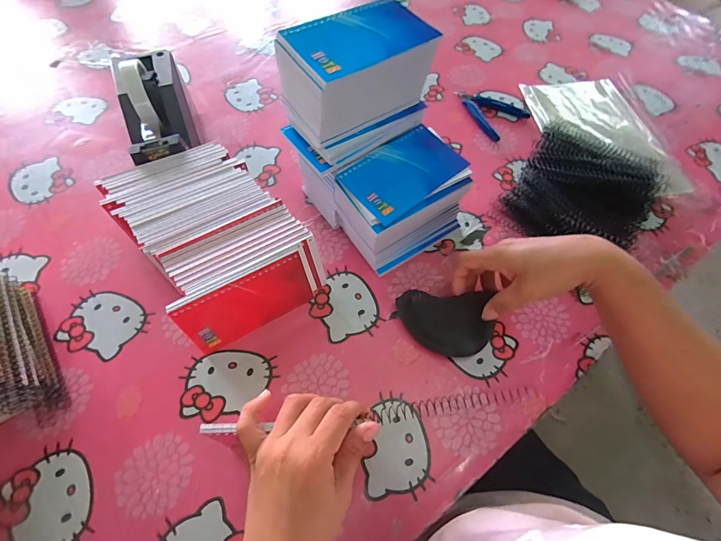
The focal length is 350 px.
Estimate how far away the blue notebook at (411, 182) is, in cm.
38.6
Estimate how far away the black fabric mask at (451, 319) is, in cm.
37.7
